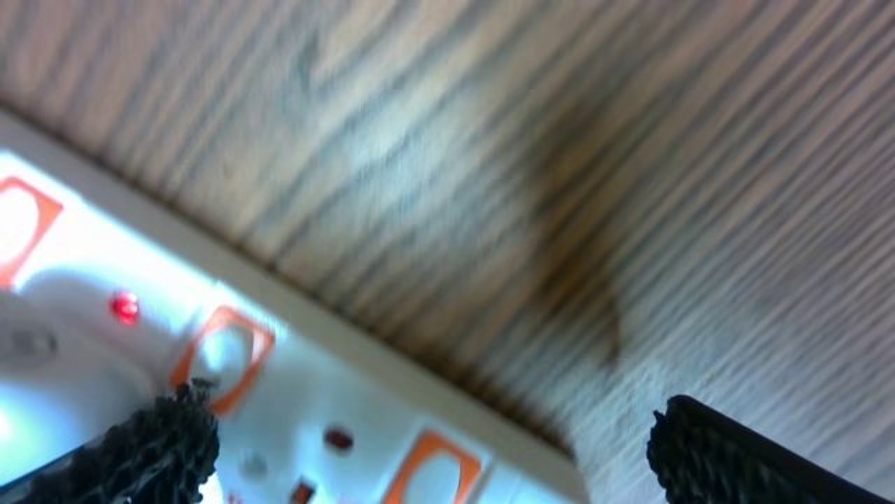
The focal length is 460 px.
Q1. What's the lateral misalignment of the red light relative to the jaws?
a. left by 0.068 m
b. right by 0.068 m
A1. a

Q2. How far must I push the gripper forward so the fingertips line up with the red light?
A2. 0.011 m

